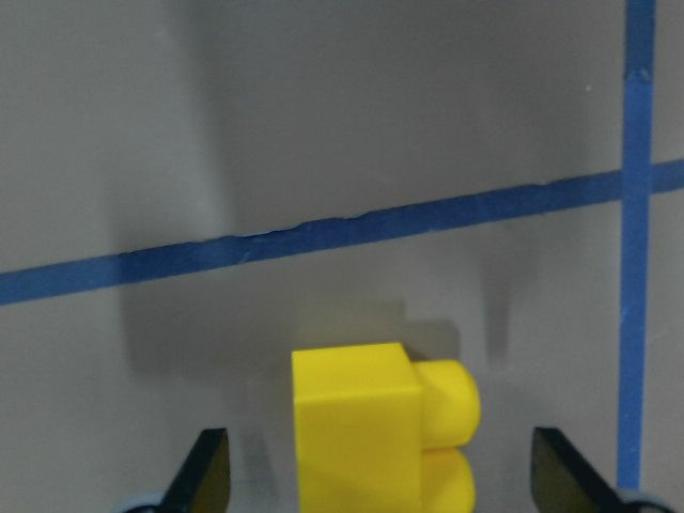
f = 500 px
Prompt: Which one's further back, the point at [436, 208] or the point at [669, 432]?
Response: The more distant is the point at [669, 432].

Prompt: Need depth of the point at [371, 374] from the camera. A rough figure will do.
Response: The depth is 6 inches.

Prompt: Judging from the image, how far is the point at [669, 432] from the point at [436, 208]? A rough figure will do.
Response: Roughly 5 inches in a straight line.

